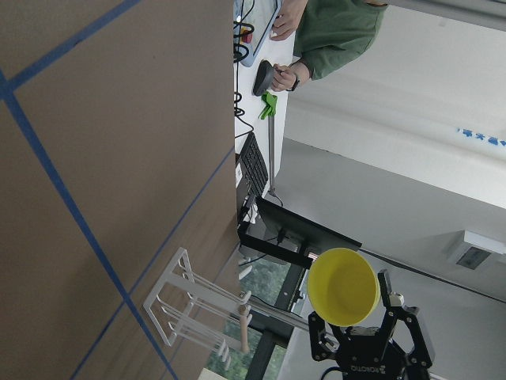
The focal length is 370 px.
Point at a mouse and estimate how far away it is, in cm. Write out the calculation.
Pixel: (264, 78)
Edge pixels: (259, 95), (268, 62)
Size in the image = √((268 - 259)² + (95 - 62)²) = 34 px
Actual size ≈ 10.5 cm
Depth = focal length · actual size / size in the image = 370 · 10.5 / 34 = 114.3 cm
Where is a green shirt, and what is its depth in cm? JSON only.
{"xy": [337, 29], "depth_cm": 136.3}
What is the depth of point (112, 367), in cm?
54.4
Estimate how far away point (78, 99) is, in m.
0.364
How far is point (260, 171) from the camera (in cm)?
130.2
